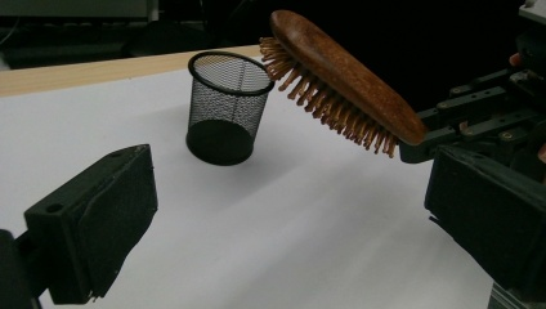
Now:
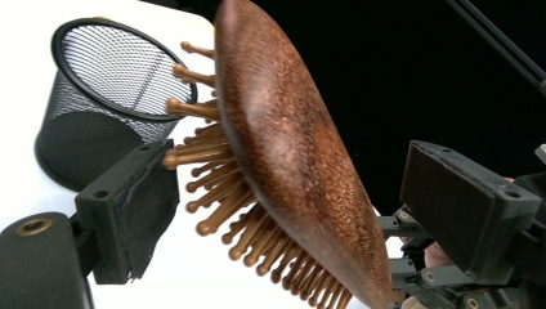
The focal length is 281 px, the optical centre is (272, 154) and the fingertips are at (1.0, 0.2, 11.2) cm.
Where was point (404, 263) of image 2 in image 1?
[446, 129]
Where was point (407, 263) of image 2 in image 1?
[448, 128]
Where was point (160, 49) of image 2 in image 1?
[244, 59]
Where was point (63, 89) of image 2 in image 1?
[196, 89]
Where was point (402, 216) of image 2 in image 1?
[441, 106]
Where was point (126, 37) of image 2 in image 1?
[223, 56]
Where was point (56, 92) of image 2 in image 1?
[192, 95]
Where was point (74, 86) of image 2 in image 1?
[202, 84]
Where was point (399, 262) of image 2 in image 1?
[442, 129]
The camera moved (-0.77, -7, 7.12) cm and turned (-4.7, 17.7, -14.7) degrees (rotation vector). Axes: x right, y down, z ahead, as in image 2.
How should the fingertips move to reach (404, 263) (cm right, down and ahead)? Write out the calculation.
In image 1: (446, 129)
Lens distortion: small
Corrected for the turn = (446, 129) rotated by (4.7, -17.7, 14.7) degrees = (347, 140)
Disparity in y = 140 − 263 = -123 px
Pixels from centre = 140 − 154 = -14 px
Depth = (focal length × move down − pixels from centre × move ahead) ÷ disparity = (281 × (-7) − (-14) × 7.12) ÷ (-123) = (-1967 − (-99.68)) ÷ (-123) = -1867.32 ÷ (-123) = 15.2 cm
Right of the camera = (x − centre x) × depth ÷ focal length = (404 − 272) × 15.2 ÷ 281 = 7.1 cm
Down from the camera = (y − centre y) × depth ÷ focal length = (263 − 154) × 15.2 ÷ 281 = 5.9 cm
Offset = (right, down, depth) − fingertips = (7.1, 5.9, 15.2) − (1.0, 0.2, 11.2) = (6.1, 5.7, 4.0) cm
If I closed now, would that point be between the fingertips? no
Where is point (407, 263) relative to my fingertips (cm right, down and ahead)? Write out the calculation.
In image 1: (448, 128)
Lens distortion: small
Corrected for the turn = (448, 128) rotated by (4.7, -17.7, 14.7) degrees = (349, 139)
Disparity in y = 139 − 263 = -124 px
Pixels from centre = 139 − 154 = -15 px
Depth = (focal length × move down − pixels from centre × move ahead) ÷ disparity = (281 × (-7) − (-15) × 7.12) ÷ (-124) = (-1967 − (-106.8)) ÷ (-124) = -1860.2 ÷ (-124) = 15.0 cm
Right of the camera = (x − centre x) × depth ÷ focal length = (407 − 272) × 15.0 ÷ 281 = 7.2 cm
Down from the camera = (y − centre y) × depth ÷ focal length = (263 − 154) × 15.0 ÷ 281 = 5.8 cm
Offset = (right, down, depth) − fingertips = (7.2, 5.8, 15.0) − (1.0, 0.2, 11.2) = (6.2, 5.6, 3.8) cm
If I closed now, would that point be between the fingertips? no
